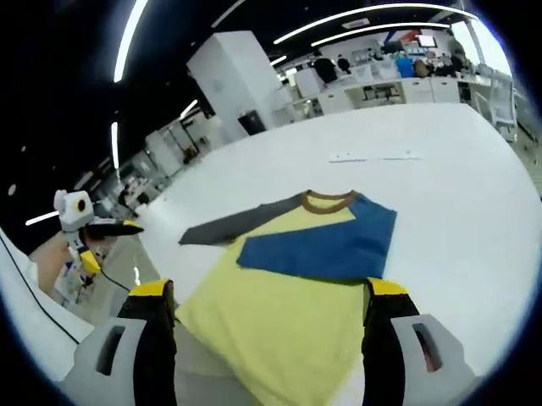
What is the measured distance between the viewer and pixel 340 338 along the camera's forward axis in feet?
0.563

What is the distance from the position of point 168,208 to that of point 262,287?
3.185 ft

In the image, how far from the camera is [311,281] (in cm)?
26.9

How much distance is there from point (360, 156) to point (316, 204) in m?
0.233

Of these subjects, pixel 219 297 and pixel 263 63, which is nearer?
pixel 219 297

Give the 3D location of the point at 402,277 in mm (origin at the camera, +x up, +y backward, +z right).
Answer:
(-107, -190, 196)

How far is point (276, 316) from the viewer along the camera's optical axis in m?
0.244

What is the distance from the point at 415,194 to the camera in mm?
279

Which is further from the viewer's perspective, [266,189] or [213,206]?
[213,206]

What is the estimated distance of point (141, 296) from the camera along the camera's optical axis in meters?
0.065

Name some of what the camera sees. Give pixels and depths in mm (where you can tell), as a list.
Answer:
- grey sleeve (240,224): 497 mm
- table (456,221)
- collar (329,201): 396 mm
- blue sleeve (327,245): 307 mm
- thin strip (373,156): 446 mm

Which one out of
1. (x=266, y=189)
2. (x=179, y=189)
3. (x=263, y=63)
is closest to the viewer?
(x=266, y=189)

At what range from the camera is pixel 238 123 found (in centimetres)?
304.6

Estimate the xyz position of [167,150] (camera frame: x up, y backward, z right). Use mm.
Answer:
(1762, -5183, -3367)

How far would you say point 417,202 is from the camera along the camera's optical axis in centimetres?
26.4

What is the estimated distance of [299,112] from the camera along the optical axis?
9.882ft

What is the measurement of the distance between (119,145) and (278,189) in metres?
6.020

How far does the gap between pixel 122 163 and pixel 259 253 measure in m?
6.050
